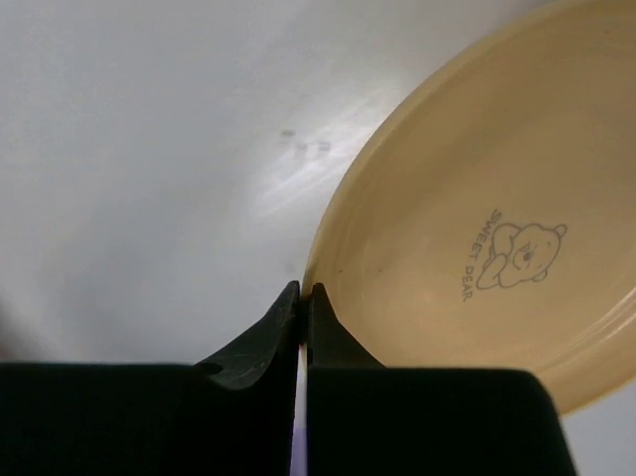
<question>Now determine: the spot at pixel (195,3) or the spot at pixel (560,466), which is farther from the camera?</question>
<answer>spot at pixel (195,3)</answer>
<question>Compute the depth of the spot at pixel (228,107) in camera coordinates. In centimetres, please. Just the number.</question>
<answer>24.3</answer>
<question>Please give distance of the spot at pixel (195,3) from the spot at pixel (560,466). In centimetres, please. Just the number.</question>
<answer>25.4</answer>
